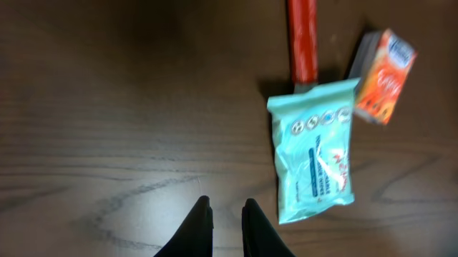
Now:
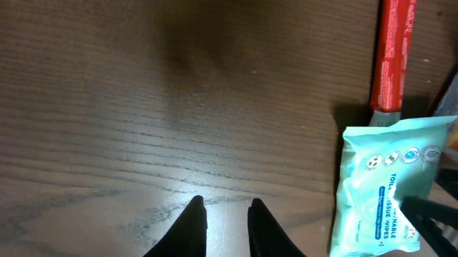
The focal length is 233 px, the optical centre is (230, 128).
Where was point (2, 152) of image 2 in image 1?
out of view
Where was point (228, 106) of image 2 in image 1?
[162, 93]
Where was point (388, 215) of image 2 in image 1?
[320, 173]
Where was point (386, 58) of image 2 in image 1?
[296, 39]
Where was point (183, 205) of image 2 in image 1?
[132, 192]
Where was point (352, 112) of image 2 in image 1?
[277, 88]
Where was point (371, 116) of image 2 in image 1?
[293, 89]
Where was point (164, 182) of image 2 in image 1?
[109, 172]
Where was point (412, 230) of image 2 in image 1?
[342, 184]
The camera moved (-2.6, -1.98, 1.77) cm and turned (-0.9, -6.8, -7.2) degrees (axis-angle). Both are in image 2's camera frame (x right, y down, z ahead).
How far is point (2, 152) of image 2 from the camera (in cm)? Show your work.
In image 1: out of view, so can't triangulate
Estimated depth: about 15.3 cm
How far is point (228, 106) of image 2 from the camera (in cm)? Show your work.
In image 1: (162, 93)
Lens distortion: small
Corrected for the turn = (162, 93) rotated by (0.9, 6.8, 7.2) degrees = (196, 84)
Shift in x = 196 - 228 = -32 px
Pixels from centre = 196 - 230 = -34 px
Depth = (focal length * move right - pixels from centre * move ahead) / shift = (233 * (-2.6) - (-34) * 1.77) / (-32) = (-605.8 - (-60.18)) / (-32) = -545.62 / (-32) = 17.1 cm
